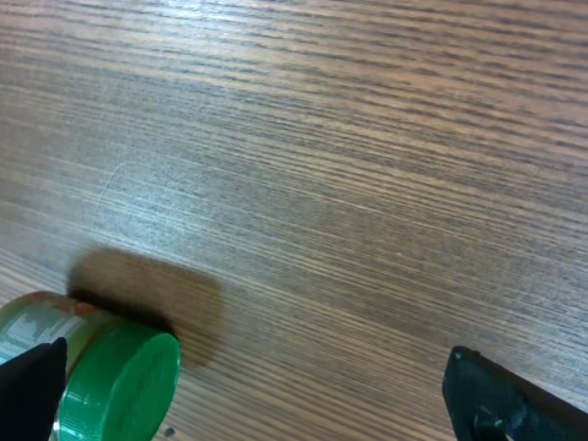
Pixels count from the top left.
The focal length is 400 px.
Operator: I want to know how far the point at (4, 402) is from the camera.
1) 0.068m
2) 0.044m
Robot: 1) 0.068m
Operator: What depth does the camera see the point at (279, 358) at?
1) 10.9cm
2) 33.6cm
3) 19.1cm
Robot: 3) 19.1cm
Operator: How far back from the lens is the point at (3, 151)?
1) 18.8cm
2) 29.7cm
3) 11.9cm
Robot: 1) 18.8cm
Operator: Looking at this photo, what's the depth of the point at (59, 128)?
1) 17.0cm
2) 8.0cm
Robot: 1) 17.0cm
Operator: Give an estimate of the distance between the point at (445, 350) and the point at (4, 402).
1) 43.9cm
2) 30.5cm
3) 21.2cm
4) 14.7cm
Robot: 4) 14.7cm
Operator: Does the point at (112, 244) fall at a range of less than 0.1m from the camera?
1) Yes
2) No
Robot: 2) No
